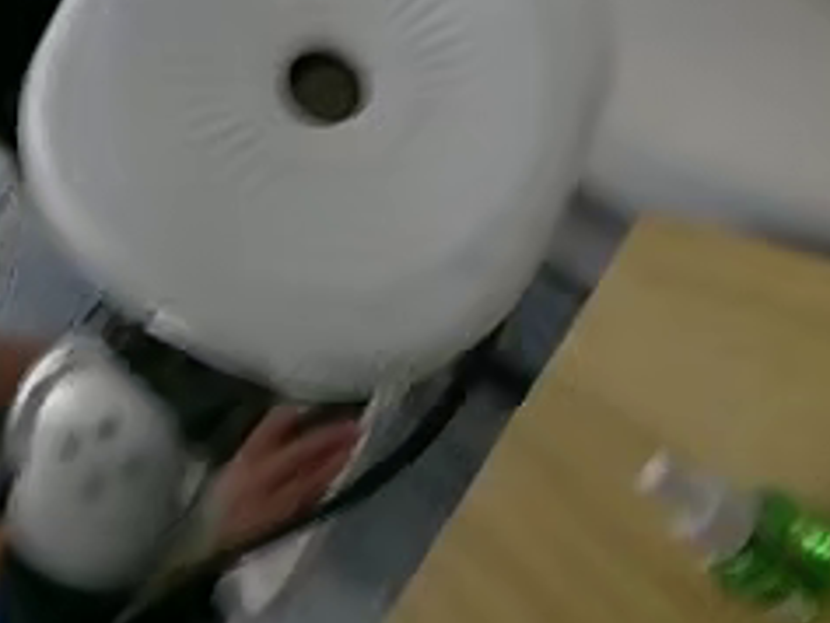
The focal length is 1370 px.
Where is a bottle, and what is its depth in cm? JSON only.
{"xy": [779, 554], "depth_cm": 48.7}
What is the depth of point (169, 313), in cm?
13.9
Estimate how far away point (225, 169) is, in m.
0.145
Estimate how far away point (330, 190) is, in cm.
14.6
